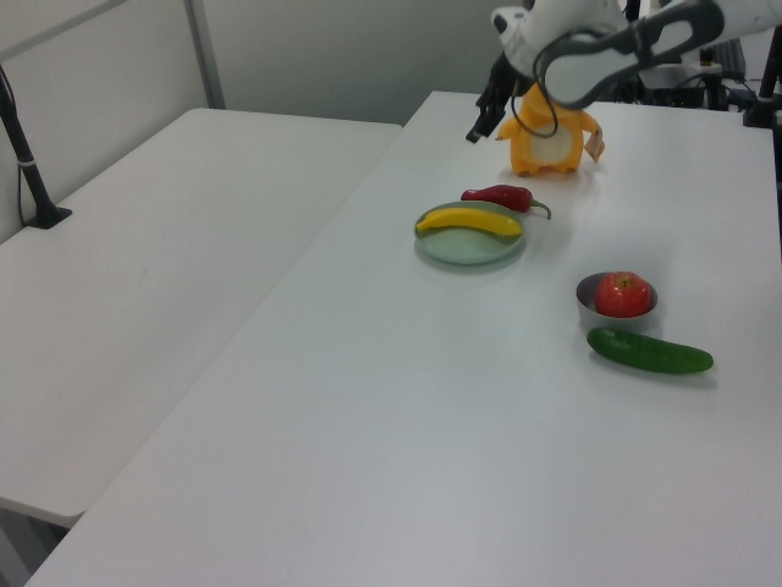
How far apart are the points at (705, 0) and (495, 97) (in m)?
0.393
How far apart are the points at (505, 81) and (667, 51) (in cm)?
30.8
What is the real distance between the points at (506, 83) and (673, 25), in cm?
32.4
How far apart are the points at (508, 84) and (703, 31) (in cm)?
35.0
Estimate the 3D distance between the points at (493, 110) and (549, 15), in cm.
18.4
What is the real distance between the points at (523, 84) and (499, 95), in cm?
4.6
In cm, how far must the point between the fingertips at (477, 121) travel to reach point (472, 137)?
5.8
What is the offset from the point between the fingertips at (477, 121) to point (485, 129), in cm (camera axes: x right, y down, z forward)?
0.5, 3.1, -8.1
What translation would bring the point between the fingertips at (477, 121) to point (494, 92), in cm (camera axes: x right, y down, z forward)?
1.9, -3.0, -8.6
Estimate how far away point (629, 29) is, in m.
0.987
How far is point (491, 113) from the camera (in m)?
1.245
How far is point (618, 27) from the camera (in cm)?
108.9
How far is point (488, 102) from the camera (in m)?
1.277
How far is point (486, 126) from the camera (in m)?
1.285
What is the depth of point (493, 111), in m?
1.243
